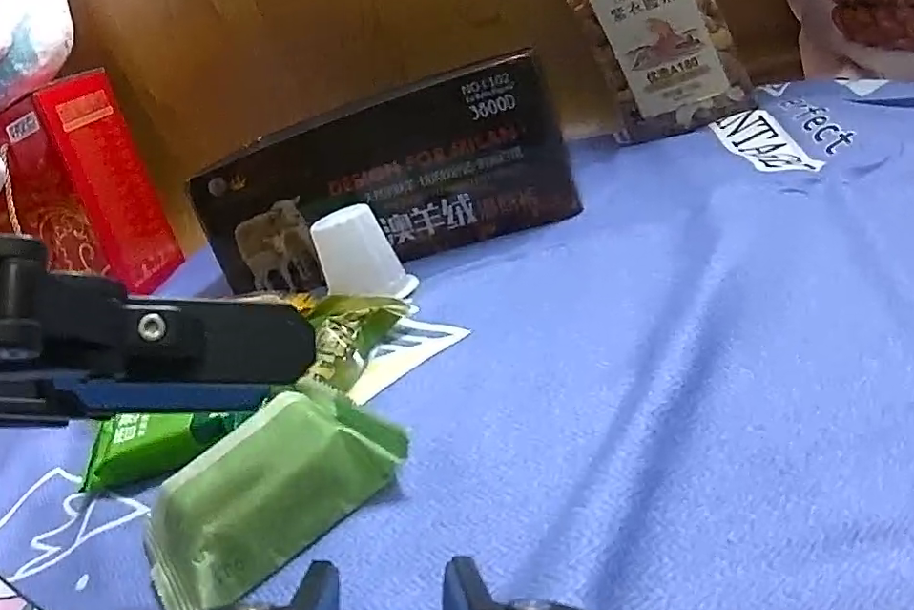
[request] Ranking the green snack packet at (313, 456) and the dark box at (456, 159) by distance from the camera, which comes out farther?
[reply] dark box
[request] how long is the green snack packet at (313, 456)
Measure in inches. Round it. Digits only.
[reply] 3
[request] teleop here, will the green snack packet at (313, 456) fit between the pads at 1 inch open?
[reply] no
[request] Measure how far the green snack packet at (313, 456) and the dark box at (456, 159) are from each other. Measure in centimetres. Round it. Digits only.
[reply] 20
